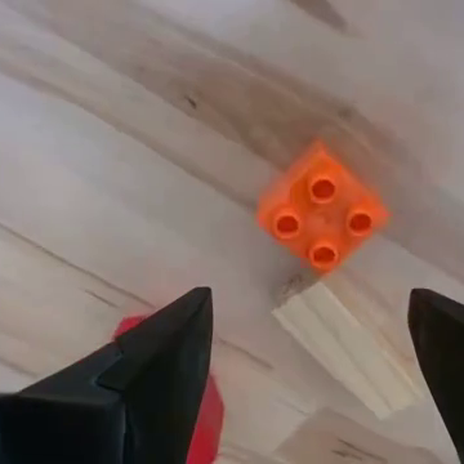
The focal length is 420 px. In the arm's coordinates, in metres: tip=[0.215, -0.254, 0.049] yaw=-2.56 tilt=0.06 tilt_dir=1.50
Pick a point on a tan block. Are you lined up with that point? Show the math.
Tan block: pixel (347, 342)
Where the gripper would land: (313, 250)
Offset right in the image ≈ 0.016 m
Offset up in the image ≈ -0.045 m
Image right, in the arm's axes = (cos(yaw), sin(yaw)) = (cos(-2.56), sin(-2.56)) = (-0.836, -0.549)
Image up, in the arm's axes = (-sin(yaw), cos(yaw)) = (0.549, -0.836)
Move = offset right × image right + offset up × image up = 0.016 × (-0.836, -0.549) + (-0.045) × (0.549, -0.836) = (-0.038, 0.029) m
New position = tip + move = (0.215, -0.254) + (-0.038, 0.029) = (0.177, -0.225) m
Length of the move = √((-0.038)² + 0.029²) = 0.048 m
Lined up (within 0.02 m)? 0.048 ≥ 0.02, so no
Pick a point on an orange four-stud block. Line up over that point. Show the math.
Orange four-stud block: pixel (322, 205)
Where the gripper would land: (313, 250)
Offset right in the image ≈ 0.002 m
Offset up in the image ≈ 0.016 m
Image right, in the arm's axes = (cos(yaw), sin(yaw)) = (cos(-2.56), sin(-2.56)) = (-0.836, -0.549)
Image up, in the arm's axes = (-sin(yaw), cos(yaw)) = (0.549, -0.836)
Move = offset right × image right + offset up × image up = 0.002 × (-0.836, -0.549) + 0.016 × (0.549, -0.836) = (0.007, -0.014) m
New position = tip + move = (0.215, -0.254) + (0.007, -0.014) = (0.222, -0.268) m
Length of the move = √(0.007² + (-0.014)²) = 0.016 m
Lined up already (within 0.02 m)? 0.016 < 0.02, so yes
